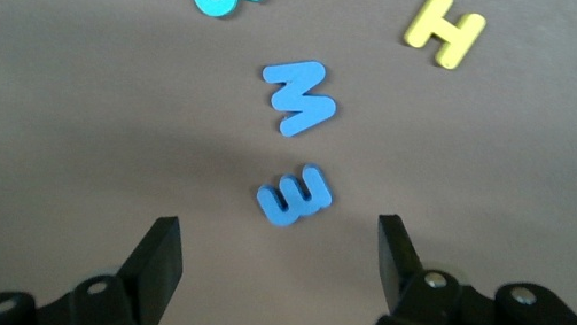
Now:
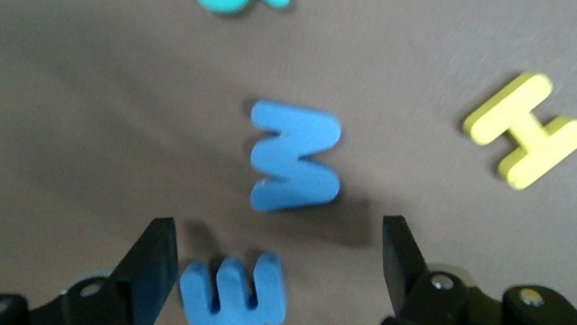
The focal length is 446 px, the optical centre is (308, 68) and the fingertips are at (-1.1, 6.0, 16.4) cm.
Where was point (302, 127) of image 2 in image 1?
[299, 74]
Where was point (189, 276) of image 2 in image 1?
[262, 191]
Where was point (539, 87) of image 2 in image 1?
out of view
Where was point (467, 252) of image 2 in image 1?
[432, 120]
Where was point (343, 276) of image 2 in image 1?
[359, 161]
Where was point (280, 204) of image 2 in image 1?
[301, 128]
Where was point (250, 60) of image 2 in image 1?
[251, 41]
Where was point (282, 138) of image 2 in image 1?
[289, 85]
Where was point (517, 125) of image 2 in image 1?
[437, 28]
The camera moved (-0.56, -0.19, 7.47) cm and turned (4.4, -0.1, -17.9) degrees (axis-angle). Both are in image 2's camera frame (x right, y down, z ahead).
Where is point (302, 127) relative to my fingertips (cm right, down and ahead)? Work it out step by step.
Same point in image 1: (299, 74)
Lens distortion: small
Corrected for the turn = (299, 74) rotated by (-4.4, 0.1, 17.9) degrees = (293, 105)
Parallax in y = 105 - 127 = -22 px
Pixels from centre = 105 - 68 = 37 px
Depth = (focal length · move down - pixels from centre · move ahead) / parallax = (446 · (-0.19) - 37 · 7.47) / (-22) = (-84.74 - 276.39) / (-22) = -361.13 / (-22) = 16.4 cm
Right of the camera = (x - centre x) · depth / focal length = (302 - 308) · 16.4 / 446 = -0.2 cm
Down from the camera = (y - centre y) · depth / focal length = (127 - 68) · 16.4 / 446 = 2.2 cm
From the fingertips = (right, down, depth) - fingertips = (-0.2, 2.2, 16.4) - (-1.1, 6.0, 16.4) = (0.9, -3.8, 0.0) cm
Is that point where the fingertips would close? no
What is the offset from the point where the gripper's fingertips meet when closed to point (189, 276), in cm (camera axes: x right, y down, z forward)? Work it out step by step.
Same point in image 1: (262, 191)
Lens distortion: small
Corrected for the turn = (262, 191) rotated by (-4.4, 0.1, 17.9) degrees = (220, 207)
Parallax in y = 207 - 276 = -69 px
Pixels from centre = 207 - 68 = 139 px
Depth = (focal length · move down - pixels from centre · move ahead) / parallax = (446 · (-0.19) - 139 · 7.47) / (-69) = (-84.74 - 1038.33) / (-69) = -1123.07 / (-69) = 16.3 cm
Right of the camera = (x - centre x) · depth / focal length = (189 - 308) · 16.3 / 446 = -4.3 cm
Down from the camera = (y - centre y) · depth / focal length = (276 - 68) · 16.3 / 446 = 7.6 cm
From the fingertips = (right, down, depth) - fingertips = (-4.3, 7.6, 16.3) - (-1.1, 6.0, 16.4) = (-3.2, 1.6, -0.1) cm
Is that point where the fingertips would close? maybe
